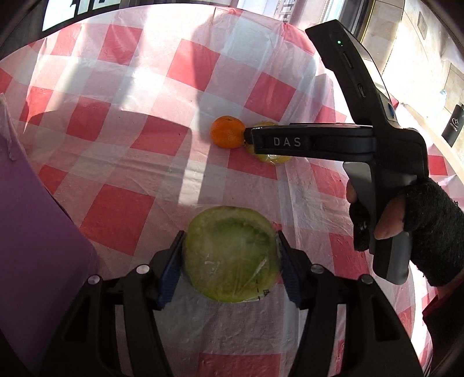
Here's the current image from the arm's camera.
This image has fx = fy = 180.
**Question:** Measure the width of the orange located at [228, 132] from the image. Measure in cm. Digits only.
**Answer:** 3.7

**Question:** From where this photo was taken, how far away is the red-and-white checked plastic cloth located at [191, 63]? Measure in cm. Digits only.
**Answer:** 17.3

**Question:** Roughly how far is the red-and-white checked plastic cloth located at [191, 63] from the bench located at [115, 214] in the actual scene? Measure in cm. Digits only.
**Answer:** 18.6

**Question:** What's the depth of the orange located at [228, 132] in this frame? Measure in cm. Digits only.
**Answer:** 19.0

